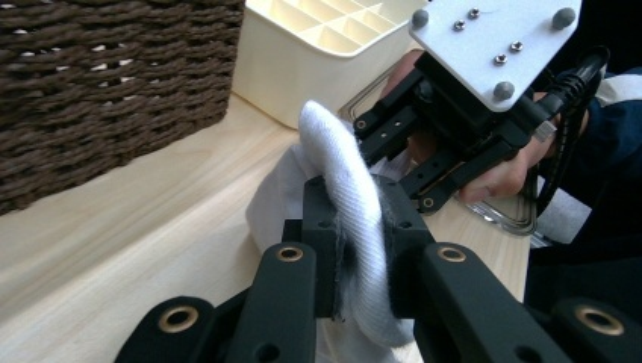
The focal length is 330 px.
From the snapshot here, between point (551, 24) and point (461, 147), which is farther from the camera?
point (461, 147)

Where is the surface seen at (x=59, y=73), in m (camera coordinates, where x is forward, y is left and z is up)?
(0.136, 0.109, 0.045)

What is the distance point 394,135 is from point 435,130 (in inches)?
0.90

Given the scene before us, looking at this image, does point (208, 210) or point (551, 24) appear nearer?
point (551, 24)

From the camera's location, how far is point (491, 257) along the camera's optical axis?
0.252 m

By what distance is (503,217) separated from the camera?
0.288 metres

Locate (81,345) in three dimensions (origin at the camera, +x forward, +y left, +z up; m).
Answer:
(0.136, 0.100, -0.068)

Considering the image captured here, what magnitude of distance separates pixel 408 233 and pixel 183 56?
0.168 m

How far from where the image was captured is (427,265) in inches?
2.73

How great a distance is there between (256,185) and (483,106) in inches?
5.71

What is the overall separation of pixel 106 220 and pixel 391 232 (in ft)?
0.528

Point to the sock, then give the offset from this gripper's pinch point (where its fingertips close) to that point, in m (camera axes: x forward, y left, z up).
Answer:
(339, 152), offset (-0.017, 0.004, 0.016)

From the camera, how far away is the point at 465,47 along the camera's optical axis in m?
0.137

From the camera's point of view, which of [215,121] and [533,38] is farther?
[215,121]

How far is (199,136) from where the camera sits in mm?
236

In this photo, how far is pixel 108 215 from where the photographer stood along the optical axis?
176 mm

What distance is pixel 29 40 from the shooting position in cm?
11.9

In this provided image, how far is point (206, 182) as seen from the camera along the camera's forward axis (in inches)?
8.33
